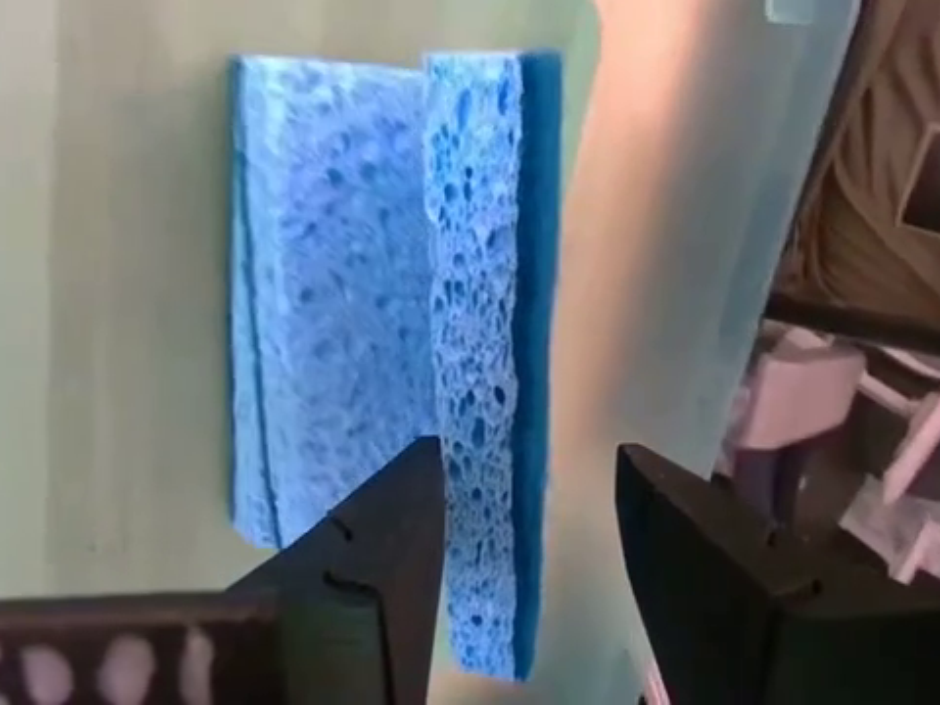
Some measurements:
Q1. You're looking through the wrist camera. How would you move to aim straight at the blue sponge at 496,91?
A1. Left 0.8 centimetres, then up 6.0 centimetres

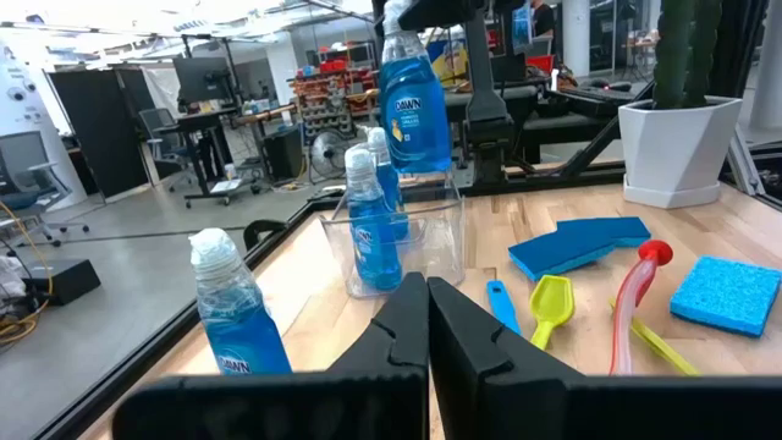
Q2. You're looking through the wrist camera. How would you move to aim straight at the blue sponge at 726,293?
A2. Right 27.6 centimetres, then down 11.6 centimetres

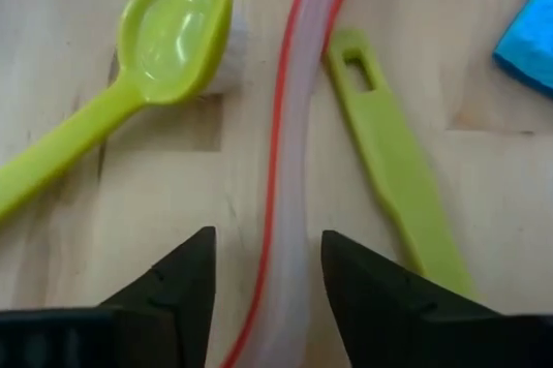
Q3. You're looking through the wrist camera. How would you move to aim straight at the blue sponge at 532,52?
A3. Right 9.7 centimetres, then up 6.0 centimetres

